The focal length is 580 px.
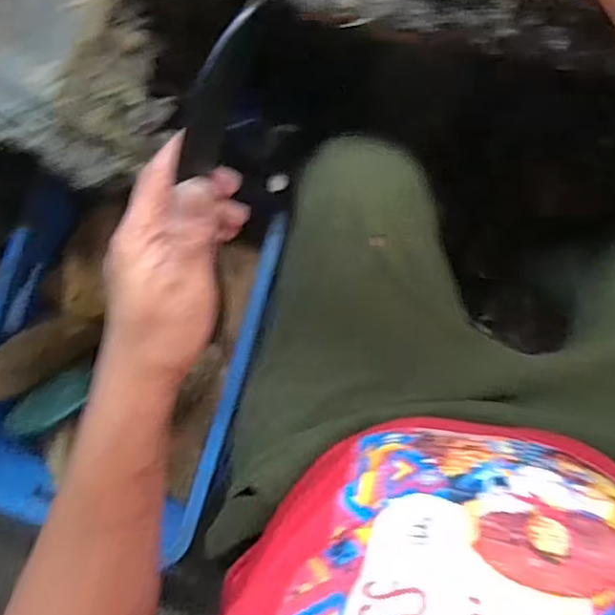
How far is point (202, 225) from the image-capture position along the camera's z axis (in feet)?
0.993

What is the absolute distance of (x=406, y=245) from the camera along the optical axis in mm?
520

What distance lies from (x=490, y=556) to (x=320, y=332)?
23.2cm

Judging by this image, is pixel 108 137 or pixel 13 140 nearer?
pixel 13 140

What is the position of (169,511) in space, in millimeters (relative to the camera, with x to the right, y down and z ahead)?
(-195, 275, 890)

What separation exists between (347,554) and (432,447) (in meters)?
0.100

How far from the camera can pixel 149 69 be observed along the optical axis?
461 millimetres

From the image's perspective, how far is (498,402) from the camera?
0.526 m

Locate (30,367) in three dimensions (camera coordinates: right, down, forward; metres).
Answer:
(-0.398, 0.077, 0.860)

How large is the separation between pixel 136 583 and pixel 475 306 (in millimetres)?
773

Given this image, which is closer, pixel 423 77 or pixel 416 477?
pixel 416 477

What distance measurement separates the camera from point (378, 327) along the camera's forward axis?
524 mm

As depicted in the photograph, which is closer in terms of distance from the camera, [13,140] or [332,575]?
[332,575]

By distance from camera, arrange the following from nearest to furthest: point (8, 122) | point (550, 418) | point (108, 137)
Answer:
point (8, 122), point (108, 137), point (550, 418)

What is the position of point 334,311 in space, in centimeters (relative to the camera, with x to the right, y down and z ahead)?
(2.4, -0.1, 51.3)

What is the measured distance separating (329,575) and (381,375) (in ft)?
0.754

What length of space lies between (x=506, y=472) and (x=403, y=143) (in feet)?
2.368

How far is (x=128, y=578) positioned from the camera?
0.377 metres

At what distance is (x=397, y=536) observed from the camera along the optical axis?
332 mm

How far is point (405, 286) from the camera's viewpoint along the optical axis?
1.721 feet

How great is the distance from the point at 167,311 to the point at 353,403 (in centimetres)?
24.8

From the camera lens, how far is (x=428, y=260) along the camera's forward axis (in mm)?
527

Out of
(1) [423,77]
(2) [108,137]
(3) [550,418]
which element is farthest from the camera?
(1) [423,77]
